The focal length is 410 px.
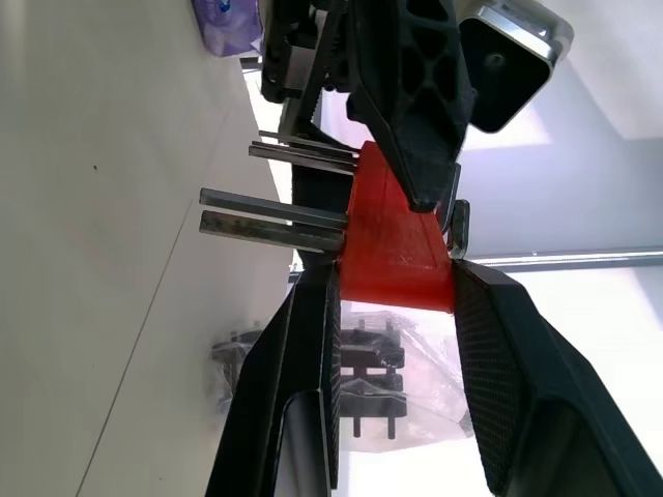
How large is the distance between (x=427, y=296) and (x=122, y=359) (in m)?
0.29

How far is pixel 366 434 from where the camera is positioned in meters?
0.45

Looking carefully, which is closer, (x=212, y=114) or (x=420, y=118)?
(x=420, y=118)

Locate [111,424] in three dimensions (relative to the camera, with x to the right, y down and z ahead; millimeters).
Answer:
(-157, 128, 294)

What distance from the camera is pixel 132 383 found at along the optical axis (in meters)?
0.32

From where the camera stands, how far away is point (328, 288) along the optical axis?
0.08 m

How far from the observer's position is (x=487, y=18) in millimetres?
137

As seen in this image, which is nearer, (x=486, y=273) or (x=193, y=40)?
(x=486, y=273)

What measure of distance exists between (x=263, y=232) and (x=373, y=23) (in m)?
0.06

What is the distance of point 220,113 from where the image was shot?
23.02 inches

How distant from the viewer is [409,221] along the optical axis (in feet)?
0.37

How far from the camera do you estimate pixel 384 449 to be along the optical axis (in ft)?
1.44

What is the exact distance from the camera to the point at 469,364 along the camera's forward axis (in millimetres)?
85

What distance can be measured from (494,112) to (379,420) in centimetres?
37.9

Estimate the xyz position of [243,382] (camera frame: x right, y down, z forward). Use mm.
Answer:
(-13, 21, 65)

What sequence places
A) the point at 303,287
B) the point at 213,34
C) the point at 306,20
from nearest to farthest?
the point at 303,287, the point at 306,20, the point at 213,34

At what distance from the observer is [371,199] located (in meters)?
0.12

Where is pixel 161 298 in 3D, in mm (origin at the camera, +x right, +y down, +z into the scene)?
(-157, 47, 384)

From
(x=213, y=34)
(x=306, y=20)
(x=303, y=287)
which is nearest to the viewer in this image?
(x=303, y=287)

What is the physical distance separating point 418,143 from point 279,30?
72 mm

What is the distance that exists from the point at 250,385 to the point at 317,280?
28 millimetres

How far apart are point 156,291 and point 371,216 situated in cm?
31.8

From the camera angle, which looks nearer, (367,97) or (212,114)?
(367,97)
